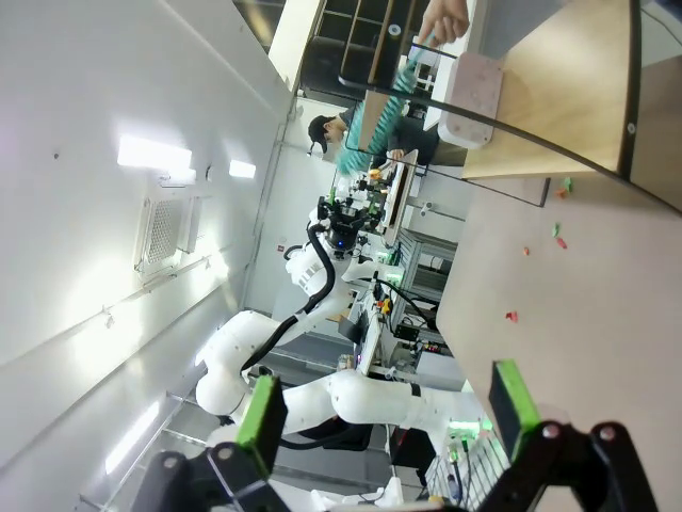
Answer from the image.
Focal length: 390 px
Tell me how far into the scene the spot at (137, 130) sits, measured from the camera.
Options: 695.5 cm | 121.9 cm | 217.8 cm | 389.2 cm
217.8 cm
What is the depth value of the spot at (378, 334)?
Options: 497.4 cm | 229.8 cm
229.8 cm
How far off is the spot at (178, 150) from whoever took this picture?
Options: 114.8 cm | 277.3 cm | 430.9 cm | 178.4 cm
277.3 cm
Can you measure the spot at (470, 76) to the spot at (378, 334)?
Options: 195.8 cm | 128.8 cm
195.8 cm
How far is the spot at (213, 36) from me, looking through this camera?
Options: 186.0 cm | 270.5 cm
270.5 cm
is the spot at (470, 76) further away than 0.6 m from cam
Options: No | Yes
No
